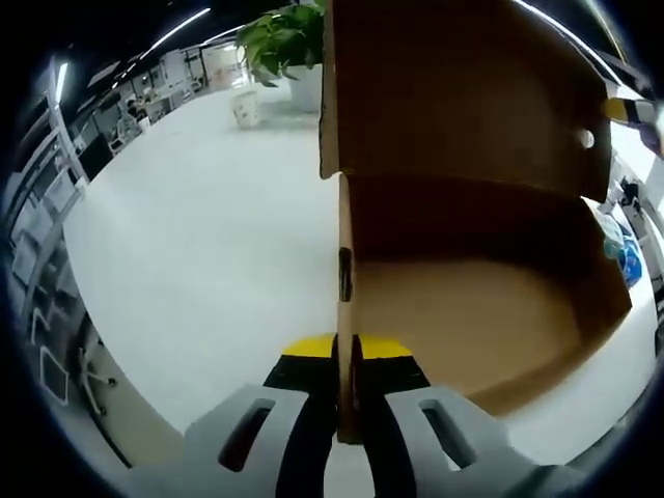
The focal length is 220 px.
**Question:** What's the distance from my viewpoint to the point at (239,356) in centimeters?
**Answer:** 15.1cm

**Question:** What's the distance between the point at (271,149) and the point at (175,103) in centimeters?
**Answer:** 643.5cm

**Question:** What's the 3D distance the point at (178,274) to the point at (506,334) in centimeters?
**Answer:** 34.6cm

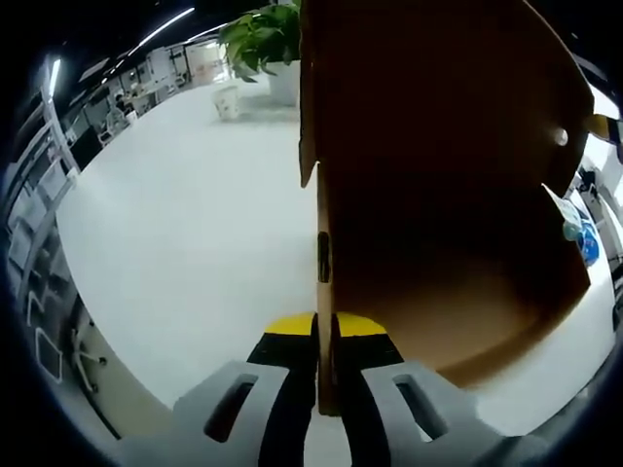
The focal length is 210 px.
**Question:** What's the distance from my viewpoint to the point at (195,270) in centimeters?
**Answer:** 18.9cm

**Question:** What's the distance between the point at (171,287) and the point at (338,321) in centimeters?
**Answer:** 19.1cm

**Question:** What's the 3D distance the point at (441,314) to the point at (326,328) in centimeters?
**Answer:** 13.1cm

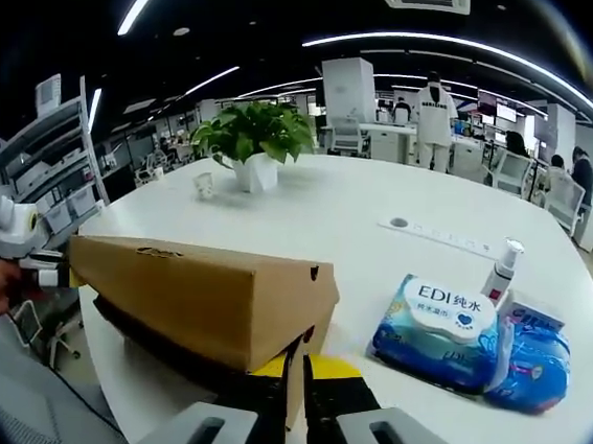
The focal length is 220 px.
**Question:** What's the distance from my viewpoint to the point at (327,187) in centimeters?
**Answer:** 69.0cm

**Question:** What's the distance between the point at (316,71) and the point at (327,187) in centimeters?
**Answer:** 600.6cm

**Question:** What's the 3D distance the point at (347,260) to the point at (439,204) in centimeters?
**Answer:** 38.0cm

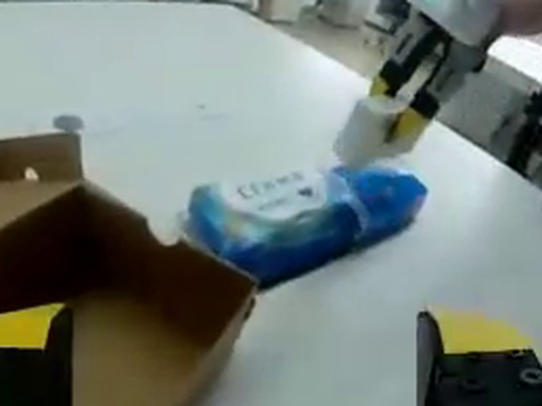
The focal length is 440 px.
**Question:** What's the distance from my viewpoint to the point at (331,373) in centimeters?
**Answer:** 34.6cm

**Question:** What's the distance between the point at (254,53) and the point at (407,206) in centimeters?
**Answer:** 56.1cm

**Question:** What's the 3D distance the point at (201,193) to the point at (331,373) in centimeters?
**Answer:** 20.1cm

